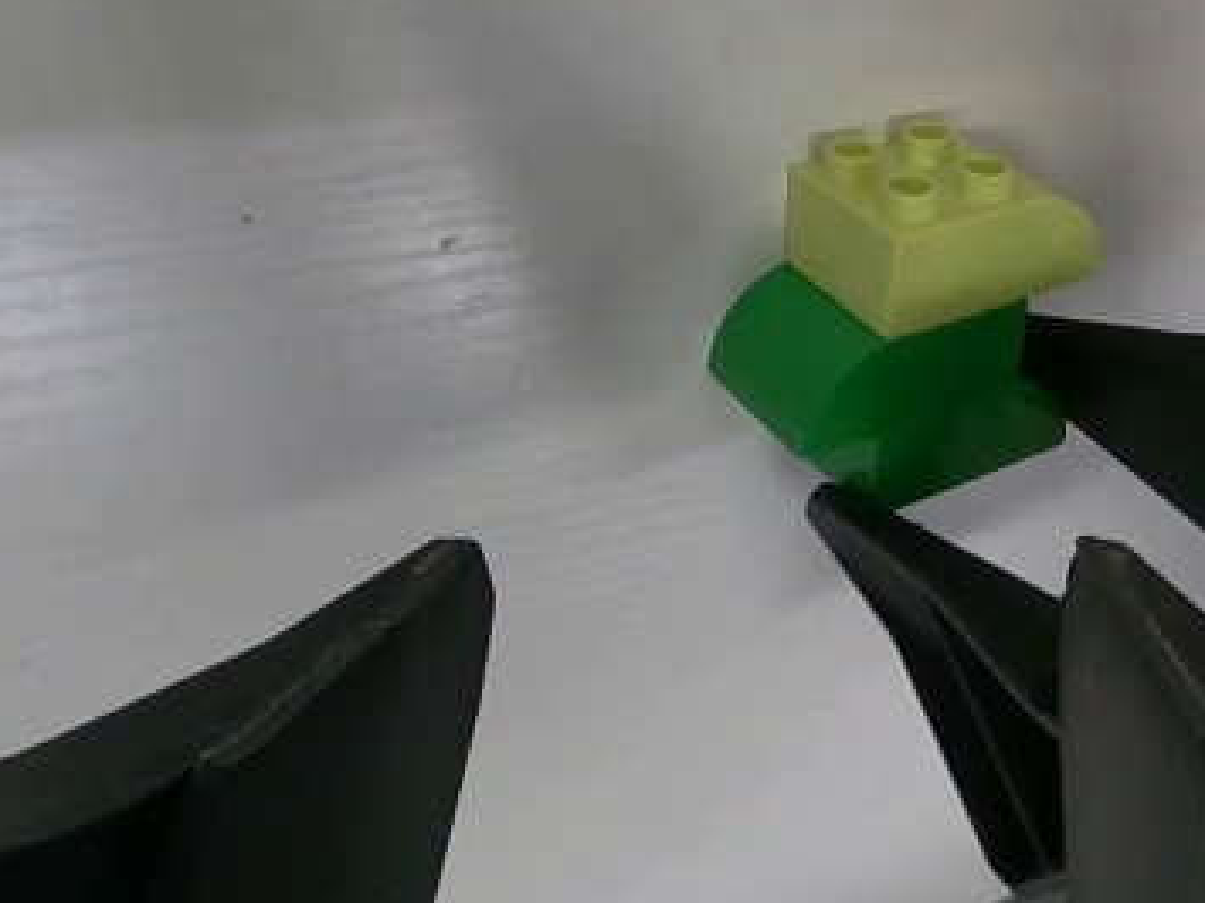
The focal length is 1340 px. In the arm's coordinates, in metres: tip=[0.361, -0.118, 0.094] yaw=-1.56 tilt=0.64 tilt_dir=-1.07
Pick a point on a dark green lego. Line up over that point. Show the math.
Dark green lego: at (911, 415)
Where the gripper would land: (451, 286)
Offset right in the picture ≈ 0.069 m
Offset up in the picture ≈ -0.032 m
Picture right, in the arm's axes = (cos(yaw), sin(yaw)) = (cos(-1.56), sin(-1.56)) = (0.011, -1.000)
Picture up, in the arm's axes = (-sin(yaw), cos(yaw)) = (1.000, 0.011)
Move = offset right × picture right + offset up × picture up = 0.069 × (0.011, -1.000) + (-0.032) × (1.000, 0.011) = (-0.031, -0.069) m
Goal = tip + move = (0.361, -0.118) + (-0.031, -0.069) = (0.330, -0.187) m
Length of the move = √((-0.031)² + (-0.069)²) = 0.076 m
Lined up already (within 0.02 m)? 0.076 ≥ 0.02, so no
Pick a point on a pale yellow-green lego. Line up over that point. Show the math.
Pale yellow-green lego: at (921, 229)
Where the gripper would land: (451, 286)
Offset right in the picture ≈ 0.070 m
Offset up in the picture ≈ 0.003 m
Picture right, in the arm's axes = (cos(yaw), sin(yaw)) = (cos(-1.56), sin(-1.56)) = (0.011, -1.000)
Picture up, in the arm's axes = (-sin(yaw), cos(yaw)) = (1.000, 0.011)
Move = offset right × picture right + offset up × picture up = 0.070 × (0.011, -1.000) + 0.003 × (1.000, 0.011) = (0.004, -0.070) m
Goal = tip + move = (0.361, -0.118) + (0.004, -0.070) = (0.365, -0.188) m
Length of the move = √(0.004² + (-0.070)²) = 0.070 m
Lined up already (within 0.02 m)? 0.070 ≥ 0.02, so no
